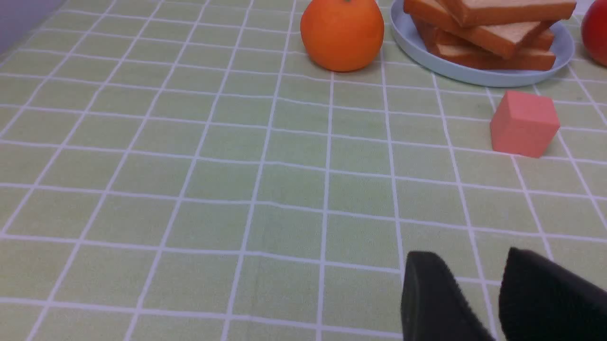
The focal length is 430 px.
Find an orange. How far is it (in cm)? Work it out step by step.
Location: (342, 22)
Edges: (301, 35), (383, 35)
Span in pixels = 383 - 301 = 82 px
True span ≈ 7.3 cm
Depth = focal length · true span / span in pixels = 430 · 7.3 / 82 = 38.3 cm
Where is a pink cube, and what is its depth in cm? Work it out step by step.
Location: (525, 124)
Edges: (520, 154), (530, 93)
Span in pixels = √((530 - 520)² + (154 - 93)²) = 62 px
True span ≈ 4.7 cm
Depth = focal length · true span / span in pixels = 430 · 4.7 / 62 = 32.6 cm
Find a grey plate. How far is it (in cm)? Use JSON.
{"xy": [504, 78], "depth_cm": 39.2}
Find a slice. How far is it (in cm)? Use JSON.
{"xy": [500, 38], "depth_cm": 36.5}
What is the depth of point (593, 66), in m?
0.442
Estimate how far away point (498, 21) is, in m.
0.371
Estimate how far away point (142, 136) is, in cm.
32.3
